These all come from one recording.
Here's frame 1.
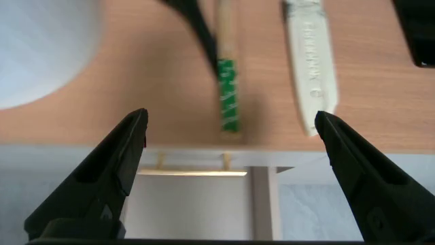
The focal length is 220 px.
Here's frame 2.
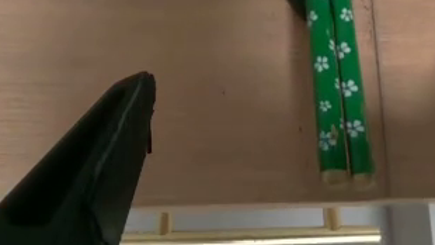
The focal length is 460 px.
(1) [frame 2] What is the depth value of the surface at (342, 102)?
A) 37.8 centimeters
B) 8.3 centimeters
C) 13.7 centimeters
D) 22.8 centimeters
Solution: C) 13.7 centimeters
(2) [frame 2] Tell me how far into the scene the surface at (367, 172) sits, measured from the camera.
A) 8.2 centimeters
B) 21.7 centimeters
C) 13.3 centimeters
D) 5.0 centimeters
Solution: C) 13.3 centimeters
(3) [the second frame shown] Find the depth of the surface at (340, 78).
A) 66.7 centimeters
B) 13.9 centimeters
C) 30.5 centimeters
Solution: B) 13.9 centimeters
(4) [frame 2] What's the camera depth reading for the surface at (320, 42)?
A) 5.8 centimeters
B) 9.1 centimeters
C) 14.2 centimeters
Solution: C) 14.2 centimeters
